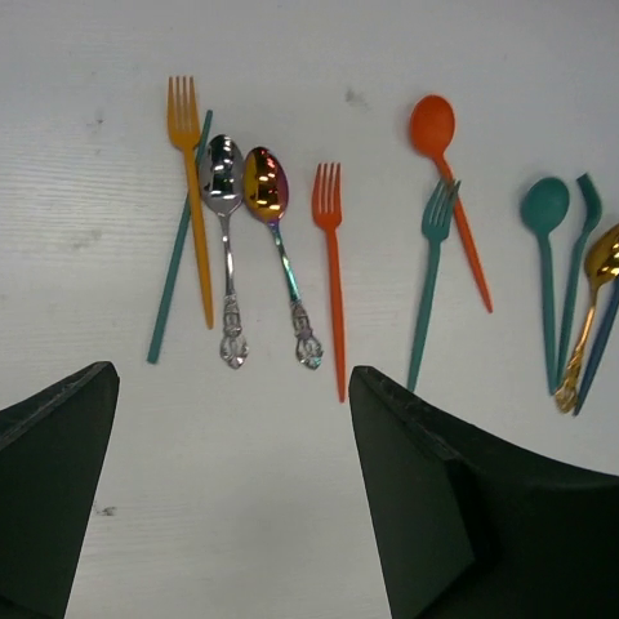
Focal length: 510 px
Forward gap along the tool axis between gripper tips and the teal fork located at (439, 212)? 9.1 inches
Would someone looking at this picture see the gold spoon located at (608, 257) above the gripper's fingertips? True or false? True
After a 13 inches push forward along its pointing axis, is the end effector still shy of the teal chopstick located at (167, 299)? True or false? False
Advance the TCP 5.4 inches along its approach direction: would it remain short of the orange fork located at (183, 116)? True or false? True
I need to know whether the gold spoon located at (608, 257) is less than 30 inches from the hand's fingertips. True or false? True
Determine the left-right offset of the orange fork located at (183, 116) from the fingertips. Left: 1.7 inches
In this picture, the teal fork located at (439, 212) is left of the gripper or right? Right
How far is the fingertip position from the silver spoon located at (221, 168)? 9.1 inches
